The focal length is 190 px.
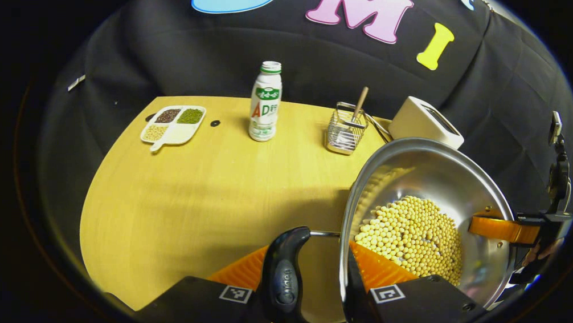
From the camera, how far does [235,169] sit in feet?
1.201

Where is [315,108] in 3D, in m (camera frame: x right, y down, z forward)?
(0.098, -0.208, 0.606)

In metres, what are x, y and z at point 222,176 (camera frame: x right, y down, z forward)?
(-0.129, 0.032, 0.349)

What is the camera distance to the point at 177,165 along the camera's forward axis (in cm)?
34.7

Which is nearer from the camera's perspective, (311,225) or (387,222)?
(387,222)

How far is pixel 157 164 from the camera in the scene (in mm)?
338

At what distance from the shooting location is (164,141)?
365mm

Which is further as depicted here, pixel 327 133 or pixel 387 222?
pixel 327 133

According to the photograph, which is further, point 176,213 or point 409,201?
point 176,213

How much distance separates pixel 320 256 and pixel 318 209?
100mm

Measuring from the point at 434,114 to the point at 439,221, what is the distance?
18.28 inches

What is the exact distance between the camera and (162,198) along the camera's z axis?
0.942ft

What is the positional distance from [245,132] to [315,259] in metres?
0.364

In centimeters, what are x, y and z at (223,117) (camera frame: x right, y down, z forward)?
(-18.4, -14.2, 49.3)

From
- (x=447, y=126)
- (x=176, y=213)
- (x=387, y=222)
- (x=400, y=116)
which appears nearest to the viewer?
(x=387, y=222)

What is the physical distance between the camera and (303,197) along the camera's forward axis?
338 mm

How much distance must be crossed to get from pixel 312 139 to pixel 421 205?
33.6cm

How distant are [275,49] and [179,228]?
649mm

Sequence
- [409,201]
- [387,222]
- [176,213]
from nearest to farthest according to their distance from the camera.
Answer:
[387,222] → [409,201] → [176,213]

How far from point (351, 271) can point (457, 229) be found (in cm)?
21.5

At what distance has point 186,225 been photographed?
0.262 metres

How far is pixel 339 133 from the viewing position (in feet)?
1.376

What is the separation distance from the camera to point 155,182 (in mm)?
305
